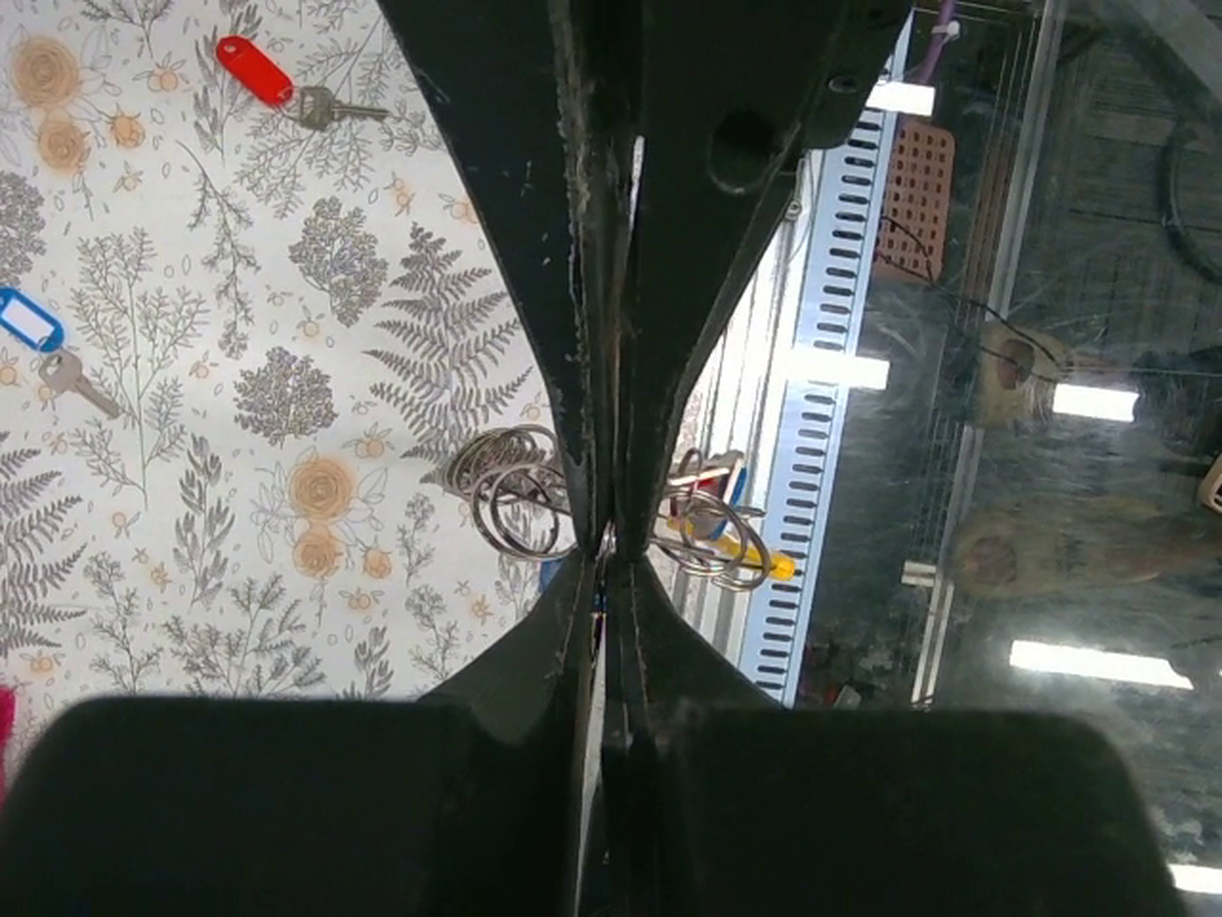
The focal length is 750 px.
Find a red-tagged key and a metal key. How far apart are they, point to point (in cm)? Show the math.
Red-tagged key: at (252, 67), depth: about 42.7 cm
Metal key: at (62, 371), depth: about 44.7 cm
Offset across the image: about 21.5 cm
Depth offset = 44.7 - 42.7 = 2.0 cm
Distance = sqrt(offset across the image^2 + depth offset^2) = sqrt(21.5^2 + 2.0^2) = 21.6 cm
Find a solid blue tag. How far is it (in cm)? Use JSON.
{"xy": [31, 335], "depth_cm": 44.2}
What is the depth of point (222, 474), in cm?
45.6
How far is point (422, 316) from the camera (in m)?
0.449
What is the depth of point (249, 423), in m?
0.453
